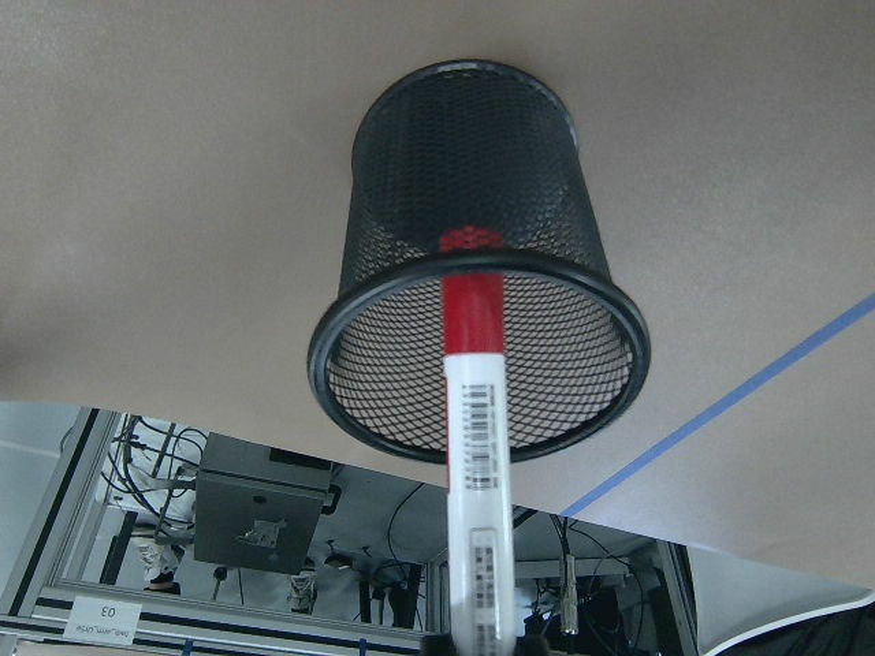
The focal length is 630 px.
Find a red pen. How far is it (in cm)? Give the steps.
Position in the image: (473, 410)
Edges: (448, 465), (509, 464)
Size in the image = sqrt((509 - 448)**2 + (465 - 464)**2) = 61 px
True size ~ 1.4 cm
Depth = focal length * true size / size in the image = 630 * 1.4 / 61 = 14.5 cm
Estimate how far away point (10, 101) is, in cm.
22.2
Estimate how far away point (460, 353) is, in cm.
14.6
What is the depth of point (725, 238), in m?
0.269
